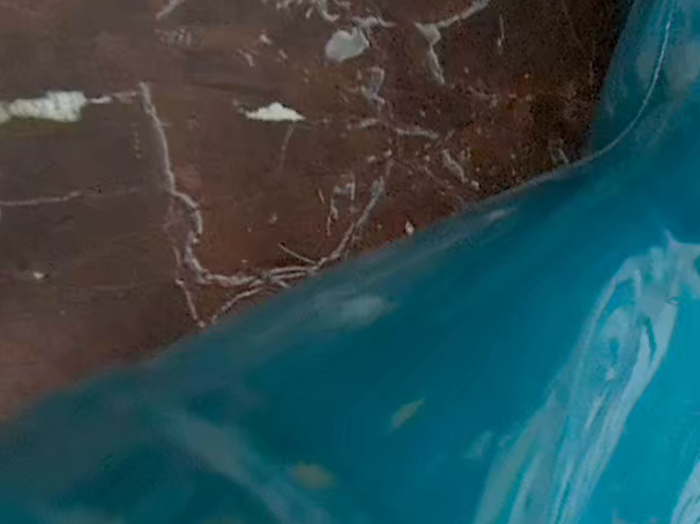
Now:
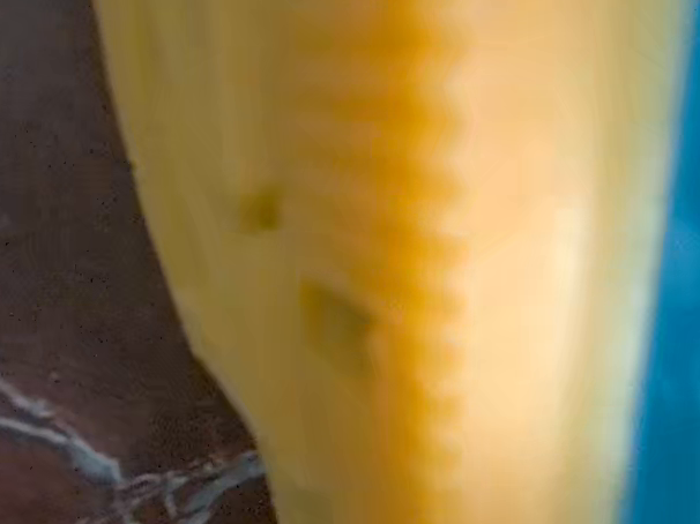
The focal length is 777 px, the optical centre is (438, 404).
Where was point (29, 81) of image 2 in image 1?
out of view
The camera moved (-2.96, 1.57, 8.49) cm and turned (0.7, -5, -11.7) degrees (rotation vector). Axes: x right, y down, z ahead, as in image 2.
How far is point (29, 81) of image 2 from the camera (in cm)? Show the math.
Match in image 1: out of view, so can't triangulate
Depth by eye ~ 9.2 cm
